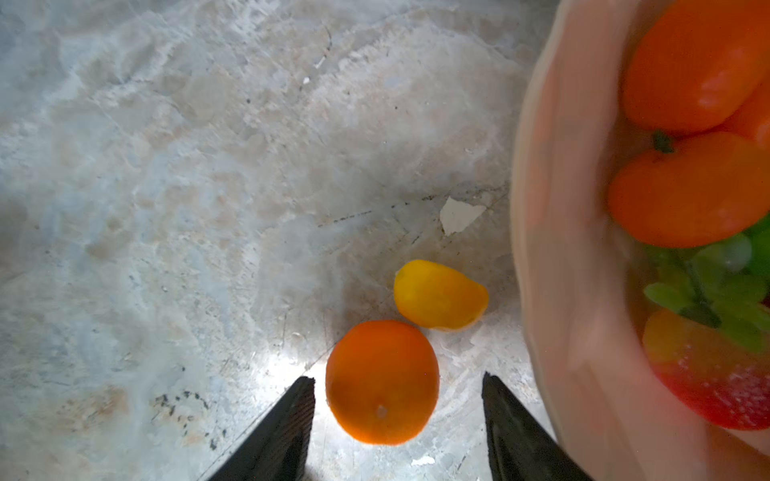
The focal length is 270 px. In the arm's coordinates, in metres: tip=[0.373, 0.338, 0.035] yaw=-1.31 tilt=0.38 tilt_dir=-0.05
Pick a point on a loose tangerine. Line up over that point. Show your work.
Loose tangerine: at (381, 383)
Going straight down, the gripper lands at: (392, 391)
Offset right in the picture ≈ -0.003 m
Offset up in the picture ≈ 0.003 m
Picture right, in the arm's axes = (cos(yaw), sin(yaw)) = (cos(-1.31), sin(-1.31)) = (0.258, -0.966)
Picture up, in the arm's axes = (-sin(yaw), cos(yaw)) = (0.966, 0.258)
Move = offset right · picture right + offset up · picture up = -0.003 · (0.258, -0.966) + 0.003 · (0.966, 0.258) = (0.002, 0.004) m
New position = tip + move = (0.373, 0.338) + (0.002, 0.004) = (0.375, 0.342) m
Length of the move = √(0.002² + 0.004²) = 0.004 m
Lined up already (within 0.02 m)? 0.004 < 0.02, so yes
